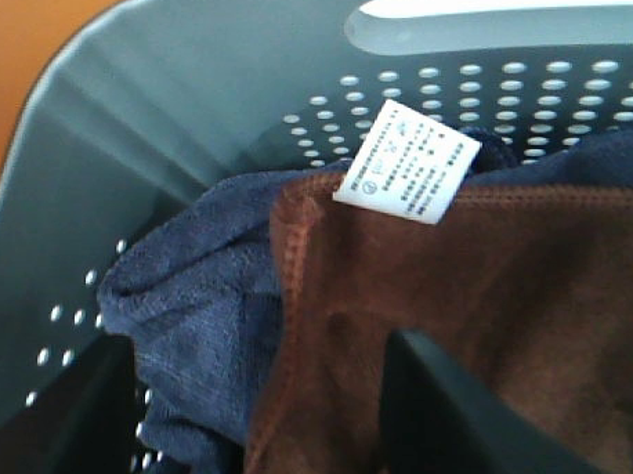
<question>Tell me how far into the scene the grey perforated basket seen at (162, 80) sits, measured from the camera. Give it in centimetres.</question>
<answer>16.7 cm.</answer>
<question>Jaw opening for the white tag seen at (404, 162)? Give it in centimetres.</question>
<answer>2.8 cm.</answer>
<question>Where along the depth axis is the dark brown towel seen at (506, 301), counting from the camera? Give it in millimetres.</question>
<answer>178 mm.</answer>
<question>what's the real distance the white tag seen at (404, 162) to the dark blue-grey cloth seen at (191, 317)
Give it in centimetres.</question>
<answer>7.2 cm.</answer>
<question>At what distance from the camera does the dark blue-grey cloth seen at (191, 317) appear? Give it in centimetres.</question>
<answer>18.9 cm.</answer>
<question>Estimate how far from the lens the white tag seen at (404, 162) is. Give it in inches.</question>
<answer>7.1 in.</answer>
